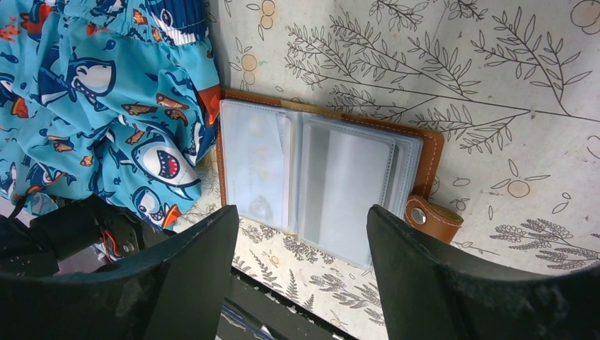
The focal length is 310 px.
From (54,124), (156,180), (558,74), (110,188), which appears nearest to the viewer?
(558,74)

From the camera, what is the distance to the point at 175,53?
0.196 m

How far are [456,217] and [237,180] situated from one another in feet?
0.500

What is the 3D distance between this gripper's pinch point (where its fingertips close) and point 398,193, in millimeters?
59

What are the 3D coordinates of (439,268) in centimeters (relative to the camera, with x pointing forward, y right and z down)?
(7.2, 3.2, 2.3)

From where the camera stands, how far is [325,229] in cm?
20.6

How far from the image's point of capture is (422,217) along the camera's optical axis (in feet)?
0.546

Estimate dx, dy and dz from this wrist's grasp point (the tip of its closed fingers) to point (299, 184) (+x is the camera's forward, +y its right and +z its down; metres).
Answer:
(0.059, -0.001, -0.011)

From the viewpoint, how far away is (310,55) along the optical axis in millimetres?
180

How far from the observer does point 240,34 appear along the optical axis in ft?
0.654

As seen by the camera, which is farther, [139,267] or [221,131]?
[221,131]

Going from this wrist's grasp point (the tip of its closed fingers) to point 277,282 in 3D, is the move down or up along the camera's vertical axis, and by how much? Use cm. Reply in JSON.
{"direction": "down", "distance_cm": 8.0}

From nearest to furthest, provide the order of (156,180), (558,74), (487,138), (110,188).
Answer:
1. (558,74)
2. (487,138)
3. (156,180)
4. (110,188)

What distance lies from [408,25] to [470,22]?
0.089 ft

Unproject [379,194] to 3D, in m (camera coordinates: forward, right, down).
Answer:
(0.176, 0.044, 0.012)

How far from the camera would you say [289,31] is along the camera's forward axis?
0.181 metres

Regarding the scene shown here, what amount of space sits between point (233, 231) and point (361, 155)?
0.271 feet

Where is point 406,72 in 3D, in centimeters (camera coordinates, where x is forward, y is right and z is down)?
(15.7, 5.3, -5.2)

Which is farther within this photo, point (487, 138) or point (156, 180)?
point (156, 180)

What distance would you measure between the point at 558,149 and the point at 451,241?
72 mm

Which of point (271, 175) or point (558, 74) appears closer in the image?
point (558, 74)

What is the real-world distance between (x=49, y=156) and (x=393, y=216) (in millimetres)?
322

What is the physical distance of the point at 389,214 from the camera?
4.91 inches

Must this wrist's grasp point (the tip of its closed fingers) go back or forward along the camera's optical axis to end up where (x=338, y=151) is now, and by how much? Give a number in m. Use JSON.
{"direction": "forward", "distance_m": 0.032}

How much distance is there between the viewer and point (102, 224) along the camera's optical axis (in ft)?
1.325

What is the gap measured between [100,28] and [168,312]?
0.223 meters

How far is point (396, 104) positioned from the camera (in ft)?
0.543
